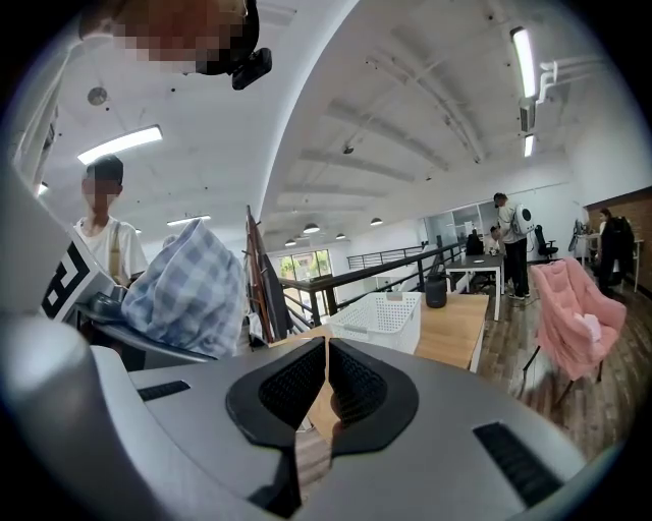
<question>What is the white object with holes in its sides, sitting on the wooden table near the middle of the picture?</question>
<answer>It is a plastic basket.</answer>
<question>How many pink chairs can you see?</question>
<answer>There is one pink chair.</answer>
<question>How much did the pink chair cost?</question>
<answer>Can't tell from the photo.</answer>
<question>Is point (223, 164) nearer the camera than point (388, 168), or is it the reverse? Answer in a sentence.</question>
<answer>Pretty sure it's point (223, 164).</answer>
<question>What distance separates the basket at (382, 316) from the camera? Tell me briefly.</question>
<answer>Looks like 0.71 m.</answer>
